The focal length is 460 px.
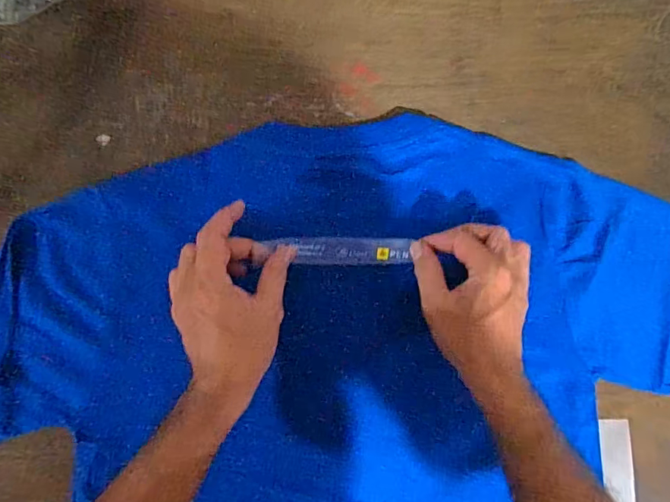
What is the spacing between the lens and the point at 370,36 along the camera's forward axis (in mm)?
452

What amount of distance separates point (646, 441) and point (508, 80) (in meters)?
0.384

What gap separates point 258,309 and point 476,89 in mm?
304

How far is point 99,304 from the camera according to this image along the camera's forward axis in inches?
16.53

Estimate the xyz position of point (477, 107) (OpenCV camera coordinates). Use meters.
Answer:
(0.141, -0.143, 0.461)

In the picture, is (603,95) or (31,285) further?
(603,95)

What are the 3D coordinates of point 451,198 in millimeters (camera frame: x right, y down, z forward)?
(113, -51, 449)

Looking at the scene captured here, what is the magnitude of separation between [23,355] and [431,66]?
1.515 ft

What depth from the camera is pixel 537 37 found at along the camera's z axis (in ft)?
1.541

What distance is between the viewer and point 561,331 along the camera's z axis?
1.503ft

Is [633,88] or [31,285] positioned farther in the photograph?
[633,88]

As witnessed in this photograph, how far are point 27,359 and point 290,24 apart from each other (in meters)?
0.388

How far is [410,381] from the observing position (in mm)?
431

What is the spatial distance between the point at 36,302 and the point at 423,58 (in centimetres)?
42.7

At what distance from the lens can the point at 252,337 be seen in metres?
0.356

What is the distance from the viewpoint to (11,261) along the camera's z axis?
0.401 metres

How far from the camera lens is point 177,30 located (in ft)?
1.414

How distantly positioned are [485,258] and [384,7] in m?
0.268

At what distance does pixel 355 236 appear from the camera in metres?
0.433

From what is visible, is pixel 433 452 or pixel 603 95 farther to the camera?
pixel 603 95

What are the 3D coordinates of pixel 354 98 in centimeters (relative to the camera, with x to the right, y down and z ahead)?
(1.9, -14.7, 44.8)
